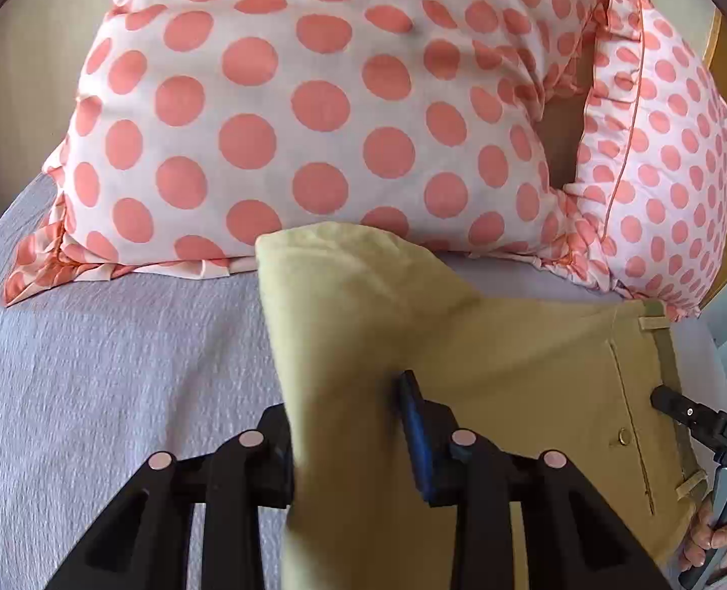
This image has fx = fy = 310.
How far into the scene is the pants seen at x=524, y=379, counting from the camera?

Roughly 15.0 cm.

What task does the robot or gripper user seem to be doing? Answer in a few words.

Handling or folding a garment

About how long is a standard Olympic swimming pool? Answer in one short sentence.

A standard Olympic swimming pool is 50 metres long.

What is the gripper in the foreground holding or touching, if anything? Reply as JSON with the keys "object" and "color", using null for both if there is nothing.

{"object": "pants", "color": "khaki"}

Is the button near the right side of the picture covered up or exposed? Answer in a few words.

Exposed

